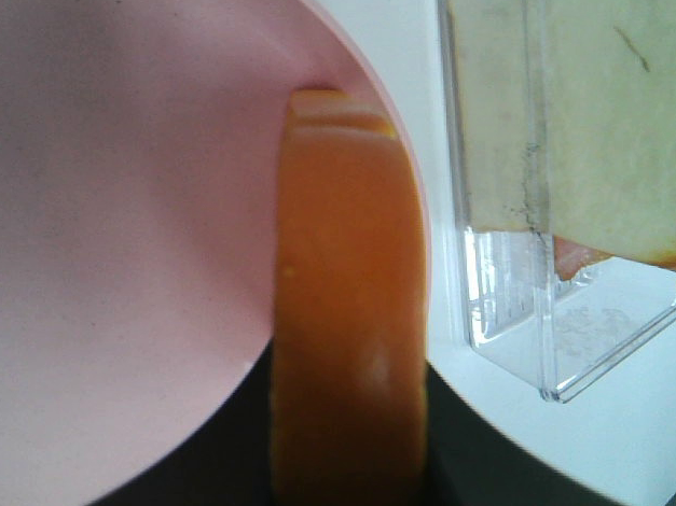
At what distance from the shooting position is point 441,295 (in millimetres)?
256

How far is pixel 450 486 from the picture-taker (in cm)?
6.5

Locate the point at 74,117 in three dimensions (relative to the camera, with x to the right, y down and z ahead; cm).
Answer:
(-7.1, -3.7, 14.4)

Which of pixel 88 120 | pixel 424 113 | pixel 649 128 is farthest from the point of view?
pixel 424 113

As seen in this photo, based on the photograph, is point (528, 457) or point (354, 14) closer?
point (528, 457)

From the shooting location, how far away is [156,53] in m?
0.149

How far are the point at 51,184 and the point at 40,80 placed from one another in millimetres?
27

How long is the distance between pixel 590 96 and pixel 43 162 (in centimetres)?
17.1

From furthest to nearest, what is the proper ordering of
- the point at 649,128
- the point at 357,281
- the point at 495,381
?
1. the point at 495,381
2. the point at 649,128
3. the point at 357,281

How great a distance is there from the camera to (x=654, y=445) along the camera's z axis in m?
0.437

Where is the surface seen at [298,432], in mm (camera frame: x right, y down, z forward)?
(-5, 22, 68)

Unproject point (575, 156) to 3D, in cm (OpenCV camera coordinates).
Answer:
(8.5, -3.5, 19.2)

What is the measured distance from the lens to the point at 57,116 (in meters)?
0.142

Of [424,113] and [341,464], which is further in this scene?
[424,113]

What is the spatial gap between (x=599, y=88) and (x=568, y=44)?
0.76 inches

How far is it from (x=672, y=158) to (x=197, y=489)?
6.47 inches

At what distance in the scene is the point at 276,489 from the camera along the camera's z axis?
68 mm

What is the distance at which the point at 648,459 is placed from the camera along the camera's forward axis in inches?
17.10

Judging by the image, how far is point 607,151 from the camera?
7.11 inches

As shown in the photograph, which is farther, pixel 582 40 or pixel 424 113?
pixel 424 113

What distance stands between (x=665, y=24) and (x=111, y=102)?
0.160 metres

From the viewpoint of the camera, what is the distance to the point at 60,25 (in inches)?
5.40

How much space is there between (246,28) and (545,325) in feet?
0.658
